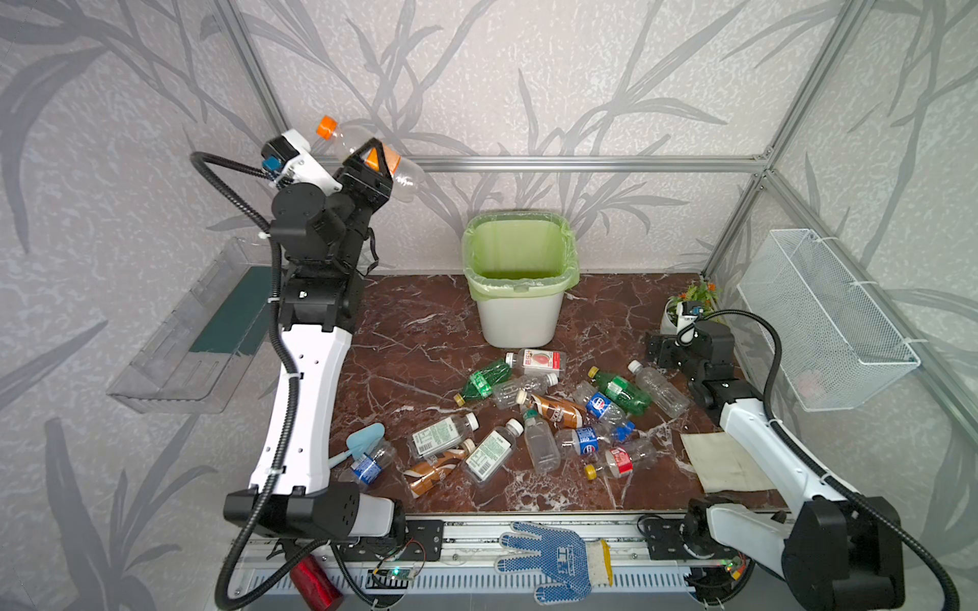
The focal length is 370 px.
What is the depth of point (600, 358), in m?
1.04
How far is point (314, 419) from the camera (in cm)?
40.8
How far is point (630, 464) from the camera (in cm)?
79.4
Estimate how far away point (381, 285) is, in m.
1.22
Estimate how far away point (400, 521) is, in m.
0.67
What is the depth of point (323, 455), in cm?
42.1
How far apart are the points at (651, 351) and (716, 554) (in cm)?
40.8
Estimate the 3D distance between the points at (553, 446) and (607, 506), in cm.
16.3
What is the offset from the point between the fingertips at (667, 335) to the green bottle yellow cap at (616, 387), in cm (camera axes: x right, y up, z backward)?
-10.4, -13.1, -5.1
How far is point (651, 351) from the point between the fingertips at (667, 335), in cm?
10.0
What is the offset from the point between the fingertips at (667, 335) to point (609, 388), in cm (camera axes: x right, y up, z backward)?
-11.8, -13.4, -5.3
